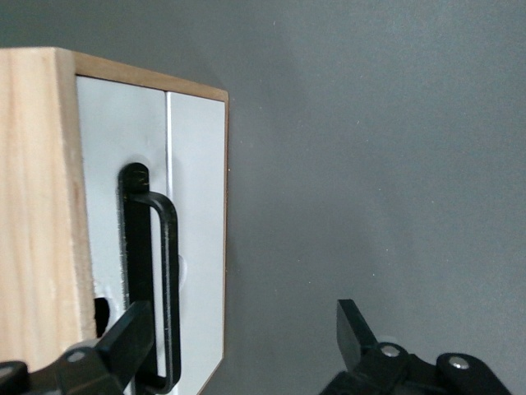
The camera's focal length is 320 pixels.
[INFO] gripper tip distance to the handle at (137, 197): 11.6 cm
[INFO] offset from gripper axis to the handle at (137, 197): left 7.8 cm, then up 5.9 cm
